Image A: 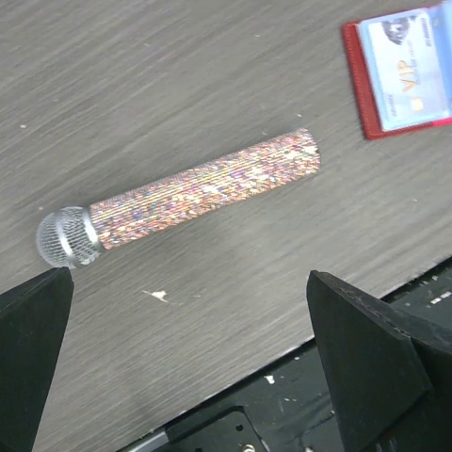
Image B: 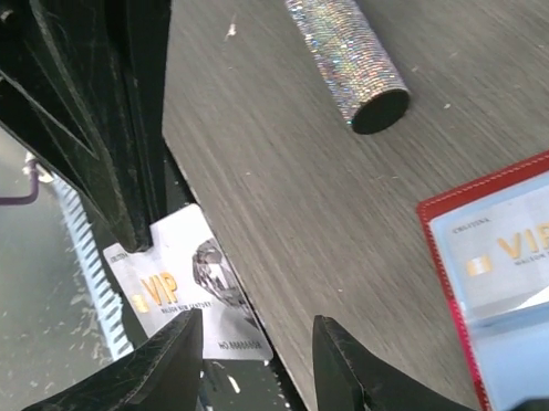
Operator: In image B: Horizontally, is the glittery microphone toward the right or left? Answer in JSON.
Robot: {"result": "right"}
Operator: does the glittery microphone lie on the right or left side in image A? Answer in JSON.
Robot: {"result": "left"}
